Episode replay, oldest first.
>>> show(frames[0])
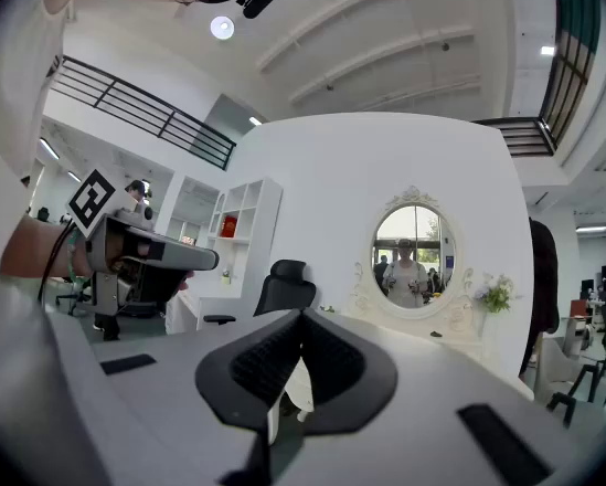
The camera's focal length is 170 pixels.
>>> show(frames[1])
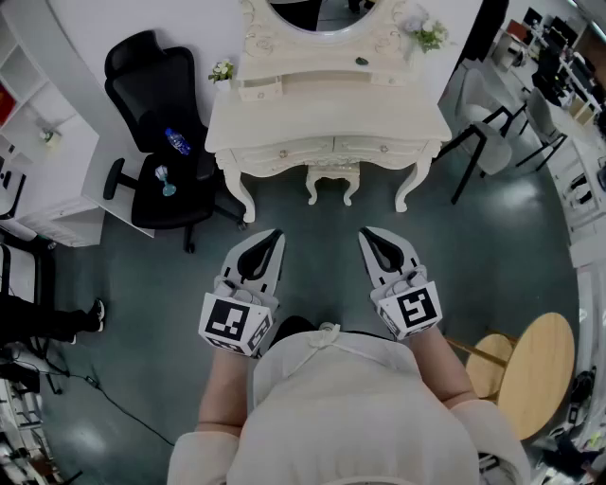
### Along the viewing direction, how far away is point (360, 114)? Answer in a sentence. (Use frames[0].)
Measured from the camera, point (360, 114) is 1.28 m away.

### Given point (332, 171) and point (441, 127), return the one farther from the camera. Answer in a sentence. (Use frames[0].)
Between point (441, 127) and point (332, 171), the one that lies farther from the camera is point (332, 171).

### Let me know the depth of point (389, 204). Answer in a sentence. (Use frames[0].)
The camera sees point (389, 204) at a depth of 0.90 m.

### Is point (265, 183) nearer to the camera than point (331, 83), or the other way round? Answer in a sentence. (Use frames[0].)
Measured from the camera, the closer of point (331, 83) and point (265, 183) is point (265, 183).

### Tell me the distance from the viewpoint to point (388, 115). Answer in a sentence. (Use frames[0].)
Point (388, 115) lies at roughly 1.08 m from the camera.

